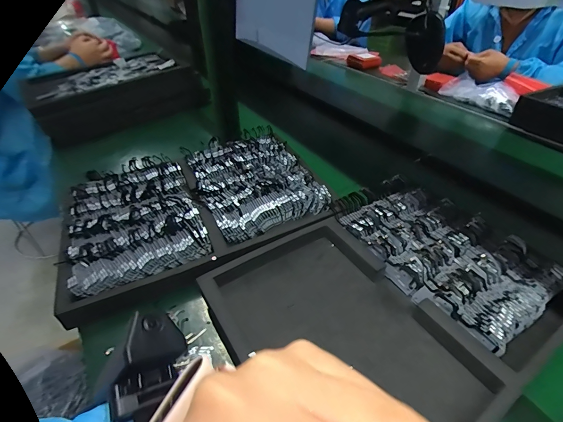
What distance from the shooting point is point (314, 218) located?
49.3 cm

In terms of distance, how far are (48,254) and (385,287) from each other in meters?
1.57

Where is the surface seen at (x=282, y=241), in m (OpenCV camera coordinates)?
(0.002, 0.045, 0.449)

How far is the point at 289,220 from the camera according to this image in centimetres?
52.1

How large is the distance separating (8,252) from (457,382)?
173.7 centimetres

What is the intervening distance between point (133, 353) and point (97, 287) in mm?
303

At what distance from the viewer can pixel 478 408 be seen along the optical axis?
0.29 meters

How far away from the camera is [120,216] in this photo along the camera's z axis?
1.632ft

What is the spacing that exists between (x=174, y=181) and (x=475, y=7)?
1330 mm

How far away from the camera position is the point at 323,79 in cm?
130.9

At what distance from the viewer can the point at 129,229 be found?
1.573 feet

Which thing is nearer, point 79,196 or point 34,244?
point 79,196

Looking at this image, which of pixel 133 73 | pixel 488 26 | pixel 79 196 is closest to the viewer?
pixel 79 196

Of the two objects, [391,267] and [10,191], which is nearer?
[391,267]

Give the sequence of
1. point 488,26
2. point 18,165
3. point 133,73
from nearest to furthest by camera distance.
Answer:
1. point 133,73
2. point 18,165
3. point 488,26

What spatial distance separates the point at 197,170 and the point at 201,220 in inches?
5.16

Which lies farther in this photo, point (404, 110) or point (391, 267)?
point (404, 110)

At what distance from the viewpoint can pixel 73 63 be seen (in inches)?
37.66

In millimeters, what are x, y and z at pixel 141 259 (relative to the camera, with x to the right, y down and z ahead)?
(-197, 68, 435)

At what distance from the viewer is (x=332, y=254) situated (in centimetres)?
46.3

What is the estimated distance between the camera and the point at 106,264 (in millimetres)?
433

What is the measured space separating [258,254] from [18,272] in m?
1.46

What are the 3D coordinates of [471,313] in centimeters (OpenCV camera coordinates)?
(21.9, 11.8, 35.4)
